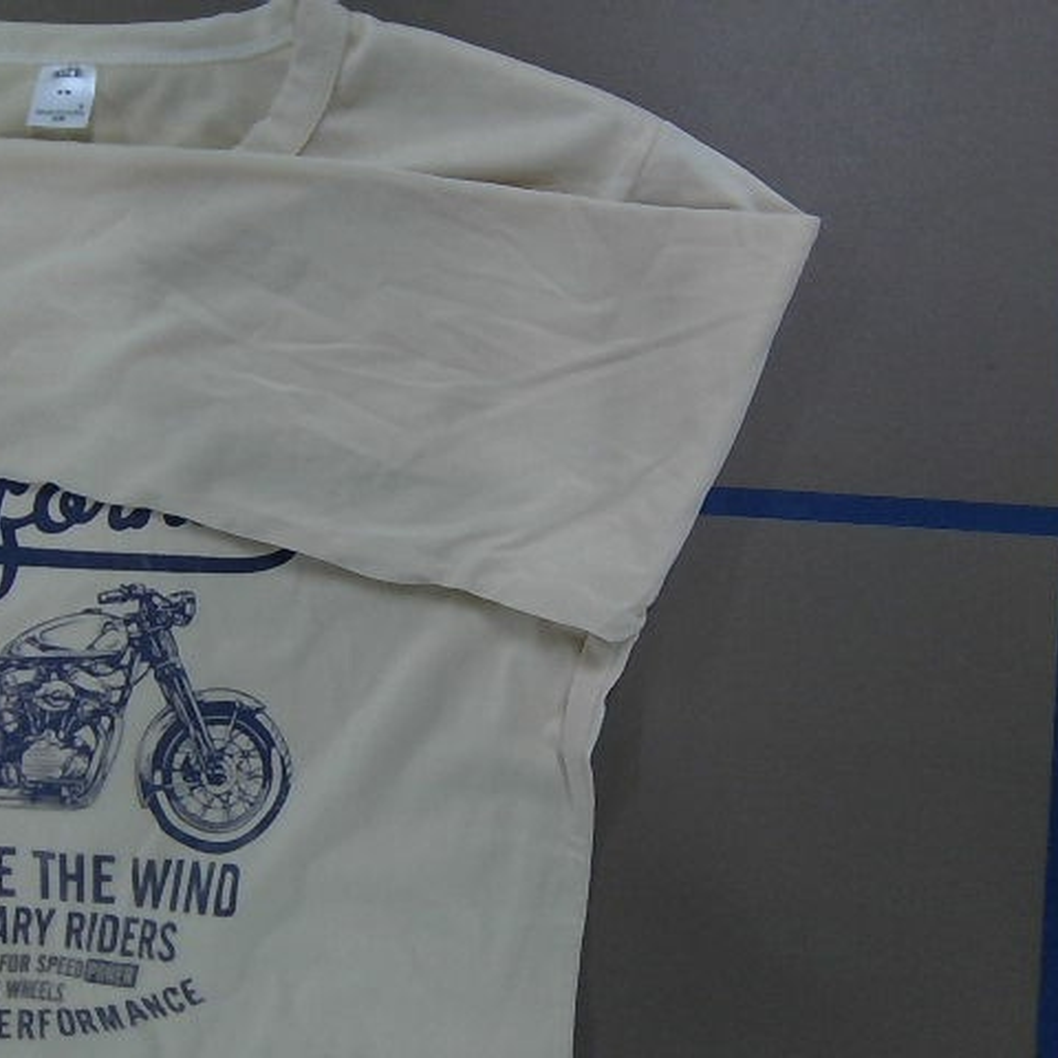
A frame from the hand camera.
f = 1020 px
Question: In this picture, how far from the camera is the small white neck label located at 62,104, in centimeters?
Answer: 35

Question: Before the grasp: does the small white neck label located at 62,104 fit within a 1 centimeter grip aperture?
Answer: no

